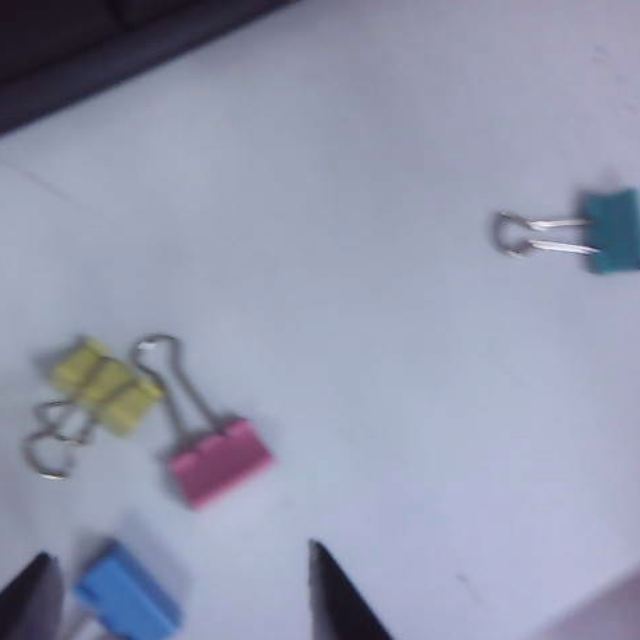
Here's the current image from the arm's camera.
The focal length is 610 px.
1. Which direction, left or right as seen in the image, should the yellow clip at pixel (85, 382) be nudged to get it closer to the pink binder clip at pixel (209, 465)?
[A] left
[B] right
[B]
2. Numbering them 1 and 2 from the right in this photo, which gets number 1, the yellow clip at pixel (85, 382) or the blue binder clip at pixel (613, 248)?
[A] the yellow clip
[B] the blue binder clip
[B]
